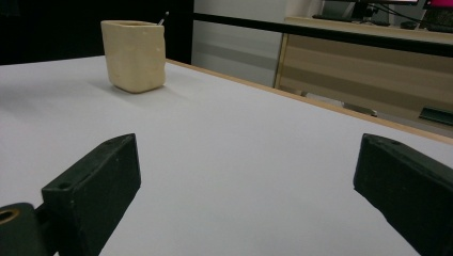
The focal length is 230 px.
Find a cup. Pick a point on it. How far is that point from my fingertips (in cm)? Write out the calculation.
Where the fingertips would meet: pixel (244, 141), depth ≈ 11.2 cm
Cup: pixel (133, 38), depth ≈ 35.8 cm
Ahead = object depth - fingertip depth = 35.8 - 11.2 = 24.6 cm
Right of the fingertips ≈ -15.3 cm
Down from the fingertips ≈ -14.4 cm
Distance = √(ahead² + right² + down²) = √(24.6² + (-15.3)² + (-14.4)²) = 32.4 cm
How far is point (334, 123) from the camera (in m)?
0.366
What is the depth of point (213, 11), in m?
1.620
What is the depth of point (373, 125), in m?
0.374
